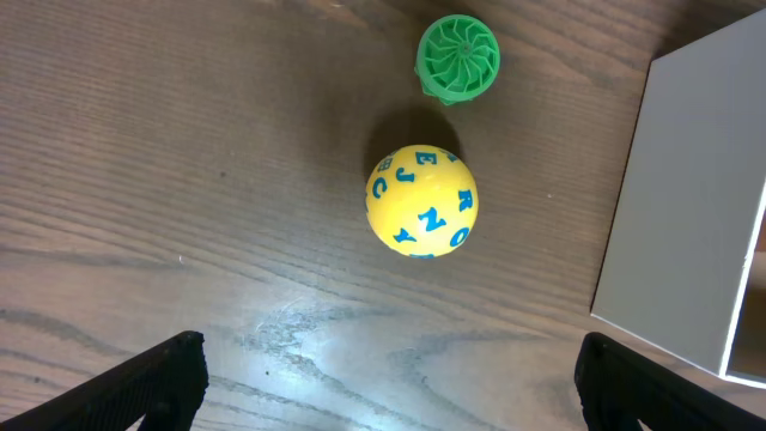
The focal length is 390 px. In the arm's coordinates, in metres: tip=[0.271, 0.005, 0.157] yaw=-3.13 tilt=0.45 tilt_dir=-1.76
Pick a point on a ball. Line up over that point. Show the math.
Ball: at (421, 199)
Where the gripper would land: (361, 262)
Error right in the image: about 0.029 m
Error up in the image: about 0.042 m
Image right, in the arm's axes = (cos(yaw), sin(yaw)) = (cos(-3.13), sin(-3.13)) = (-1.000, -0.012)
Image up, in the arm's axes = (-sin(yaw), cos(yaw)) = (0.012, -1.000)
Move = error right * image right + error up * image up = 0.029 * (-1.000, -0.012) + 0.042 * (0.012, -1.000) = (-0.028, -0.042) m
Target = tip + move = (0.271, 0.005) + (-0.028, -0.042) = (0.243, -0.037) m
Distance to move = sqrt((-0.028)^2 + (-0.042)^2) = 0.050 m
Lined up before moving (within 0.02 m)? 0.050 >= 0.02, so no
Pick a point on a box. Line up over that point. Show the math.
Box: at (682, 291)
Where the gripper would land: (361, 262)
Error right in the image: about 0.168 m
Error up in the image: about -0.006 m
Image right, in the arm's axes = (cos(yaw), sin(yaw)) = (cos(-3.13), sin(-3.13)) = (-1.000, -0.012)
Image up, in the arm's axes = (-sin(yaw), cos(yaw)) = (0.012, -1.000)
Move = error right * image right + error up * image up = 0.168 * (-1.000, -0.012) + (-0.006) * (0.012, -1.000) = (-0.168, 0.004) m
Target = tip + move = (0.271, 0.005) + (-0.168, 0.004) = (0.103, 0.009) m
Distance to move = sqrt((-0.168)^2 + 0.004^2) = 0.168 m
Lined up before moving (within 0.02 m)? 0.168 >= 0.02, so no
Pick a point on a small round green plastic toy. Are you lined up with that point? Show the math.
Small round green plastic toy: at (459, 49)
Where the gripper would land: (361, 262)
Error right in the image: about 0.058 m
Error up in the image: about 0.133 m
Image right, in the arm's axes = (cos(yaw), sin(yaw)) = (cos(-3.13), sin(-3.13)) = (-1.000, -0.012)
Image up, in the arm's axes = (-sin(yaw), cos(yaw)) = (0.012, -1.000)
Move = error right * image right + error up * image up = 0.058 * (-1.000, -0.012) + 0.133 * (0.012, -1.000) = (-0.056, -0.134) m
Target = tip + move = (0.271, 0.005) + (-0.056, -0.134) = (0.215, -0.129) m
Distance to move = sqrt((-0.056)^2 + (-0.134)^2) = 0.145 m
Lined up (within 0.02 m)? 0.145 >= 0.02, so no
